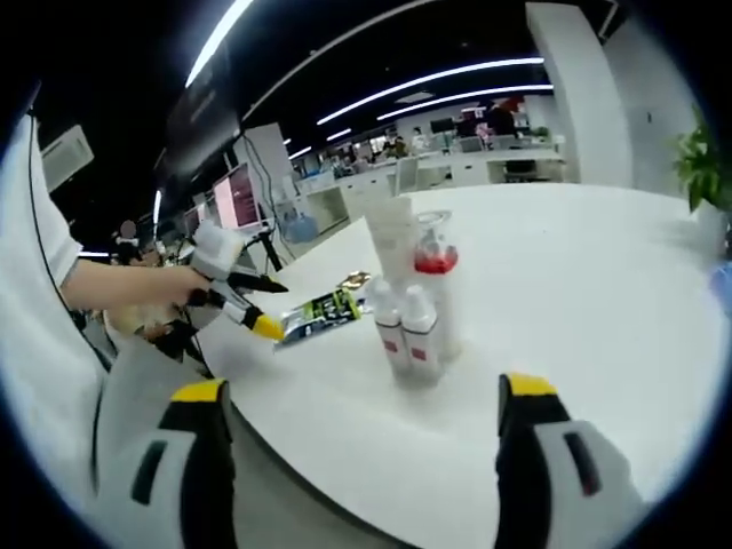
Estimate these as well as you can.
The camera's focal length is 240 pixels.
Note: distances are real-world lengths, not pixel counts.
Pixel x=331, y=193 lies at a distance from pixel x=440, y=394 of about 398.7 cm.
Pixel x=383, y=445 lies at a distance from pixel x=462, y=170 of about 243.0 cm.
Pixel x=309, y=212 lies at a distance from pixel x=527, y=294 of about 367.9 cm.
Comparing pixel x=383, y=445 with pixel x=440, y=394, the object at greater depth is pixel x=440, y=394.
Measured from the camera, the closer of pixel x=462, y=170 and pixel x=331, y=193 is pixel x=462, y=170.
